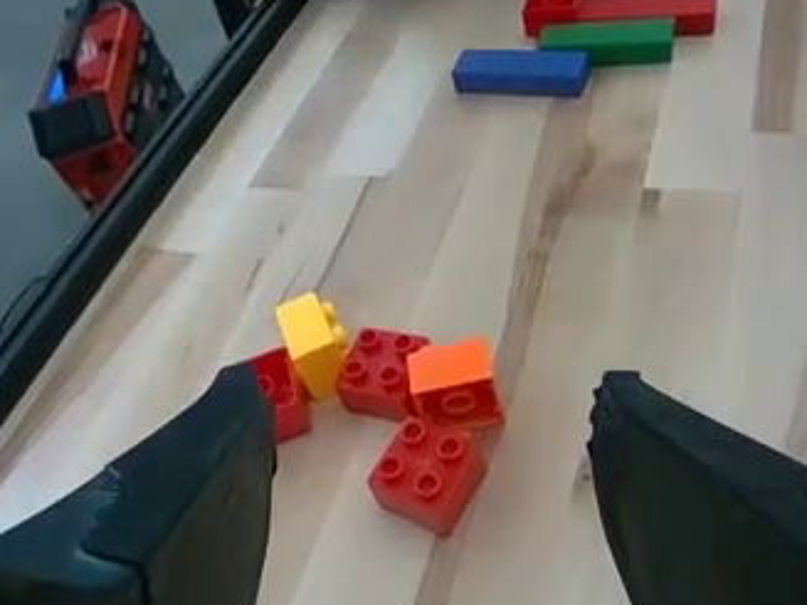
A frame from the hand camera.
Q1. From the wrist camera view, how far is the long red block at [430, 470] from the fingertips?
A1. The gap from the gripper tips to the long red block at [430, 470] is around 193 mm.

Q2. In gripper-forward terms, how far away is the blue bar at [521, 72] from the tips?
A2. The along-axis distance from the fingertips to the blue bar at [521, 72] works out to 362 mm.

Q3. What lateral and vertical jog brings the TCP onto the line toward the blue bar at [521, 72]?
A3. For the TCP to aim directly at the blue bar at [521, 72], the required in-plane correction is 78 mm to the right and 3 mm up.

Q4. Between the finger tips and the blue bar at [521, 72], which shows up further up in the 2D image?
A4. In the 2D image, the blue bar at [521, 72] appears further up.

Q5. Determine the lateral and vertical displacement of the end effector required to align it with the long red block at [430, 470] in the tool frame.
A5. The sideways and vertical offset from the gripper's axis to the long red block at [430, 470] is 14 mm to the right and 116 mm down.

